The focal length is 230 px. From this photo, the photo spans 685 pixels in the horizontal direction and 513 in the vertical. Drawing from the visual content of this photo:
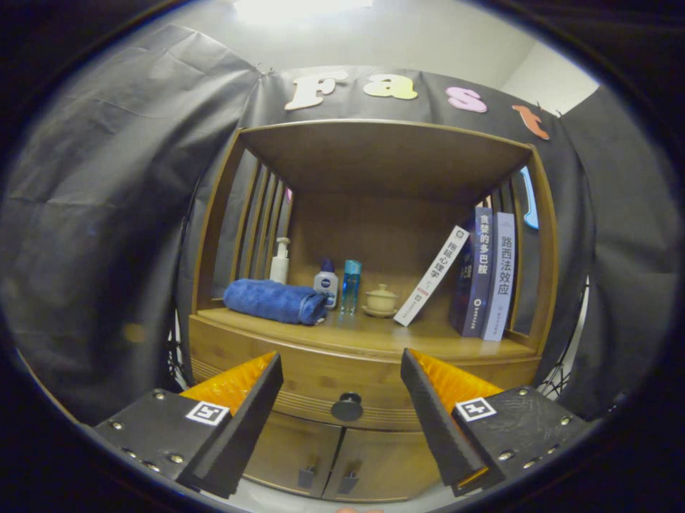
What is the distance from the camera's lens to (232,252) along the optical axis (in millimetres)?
734

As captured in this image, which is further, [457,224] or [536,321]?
[457,224]

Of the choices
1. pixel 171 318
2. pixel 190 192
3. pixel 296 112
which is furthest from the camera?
pixel 296 112

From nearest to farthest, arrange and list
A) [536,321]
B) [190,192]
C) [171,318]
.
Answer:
[536,321] → [171,318] → [190,192]

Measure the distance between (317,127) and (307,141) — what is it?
55 mm

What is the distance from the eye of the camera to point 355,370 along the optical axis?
257 mm

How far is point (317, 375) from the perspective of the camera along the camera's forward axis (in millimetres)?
263

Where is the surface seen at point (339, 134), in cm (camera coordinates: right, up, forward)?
(-0.6, 25.5, 37.1)

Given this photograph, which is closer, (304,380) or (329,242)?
(304,380)

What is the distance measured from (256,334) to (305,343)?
0.232ft

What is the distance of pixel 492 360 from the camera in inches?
9.66

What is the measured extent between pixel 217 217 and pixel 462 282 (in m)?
0.498

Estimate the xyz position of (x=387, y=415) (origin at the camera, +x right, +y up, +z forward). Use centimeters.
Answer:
(5.9, -24.0, 23.6)

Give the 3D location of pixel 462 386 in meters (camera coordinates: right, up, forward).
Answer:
(0.060, -0.073, 0.087)

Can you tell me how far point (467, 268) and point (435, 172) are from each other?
252 millimetres

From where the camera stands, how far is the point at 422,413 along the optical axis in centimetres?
8.7

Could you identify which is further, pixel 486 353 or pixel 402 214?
pixel 402 214

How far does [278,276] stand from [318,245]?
171 millimetres

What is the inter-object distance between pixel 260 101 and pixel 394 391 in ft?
4.442

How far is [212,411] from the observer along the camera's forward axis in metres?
0.060

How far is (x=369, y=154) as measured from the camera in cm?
43.5

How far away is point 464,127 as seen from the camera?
29.27 inches

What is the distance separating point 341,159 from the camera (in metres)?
0.472
